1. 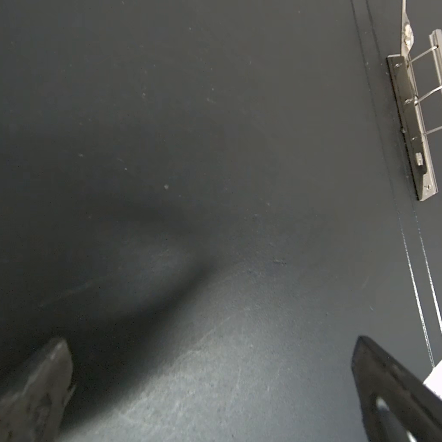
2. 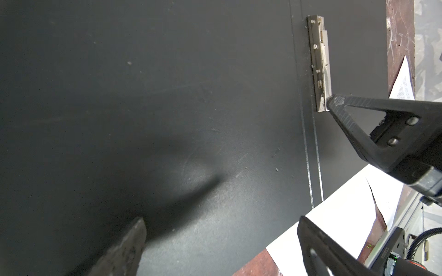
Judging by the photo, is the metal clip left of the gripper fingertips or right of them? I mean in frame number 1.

right

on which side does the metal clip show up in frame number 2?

right

